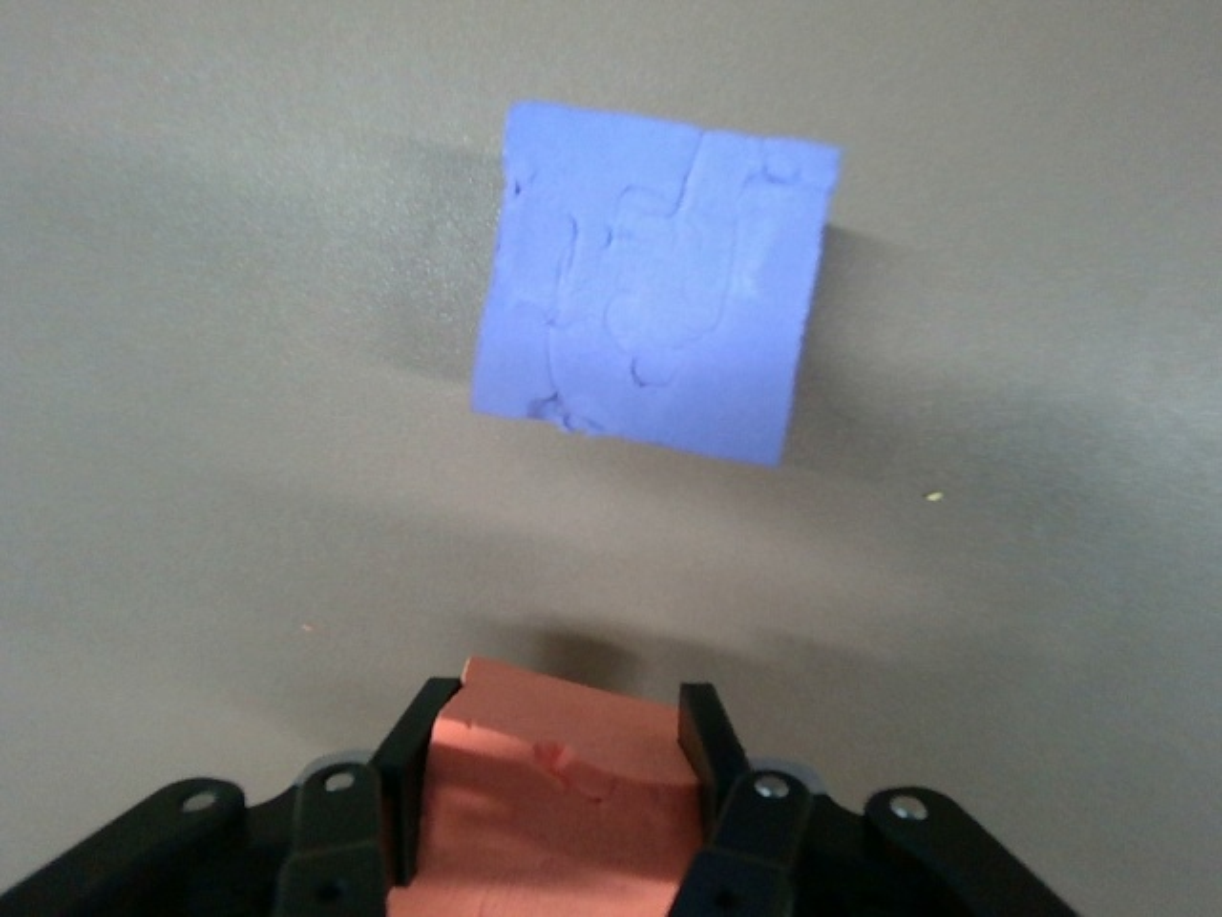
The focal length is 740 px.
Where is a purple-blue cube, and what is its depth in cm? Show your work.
Pixel: (655, 266)
Endpoints: (494, 259), (808, 306)
Apparent size = √((808 - 494)² + (306 - 259)²) = 317 px
True size ≈ 6.0 cm
Distance = focal length × true size / apparent size = 740 × 6.0 / 317 = 14.0 cm
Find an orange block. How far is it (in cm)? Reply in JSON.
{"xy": [562, 807], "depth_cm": 14.6}
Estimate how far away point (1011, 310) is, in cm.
18.8
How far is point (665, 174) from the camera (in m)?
0.136
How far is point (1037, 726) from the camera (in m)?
0.207
